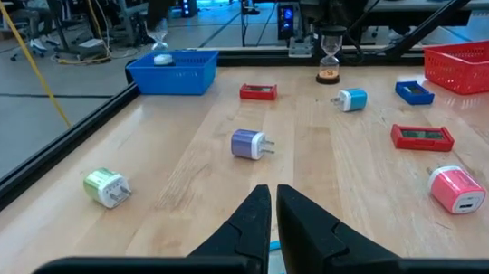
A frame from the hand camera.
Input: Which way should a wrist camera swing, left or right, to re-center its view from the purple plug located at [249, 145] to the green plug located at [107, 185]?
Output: Left.
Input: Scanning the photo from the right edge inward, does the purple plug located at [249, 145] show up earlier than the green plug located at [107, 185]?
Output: Yes.
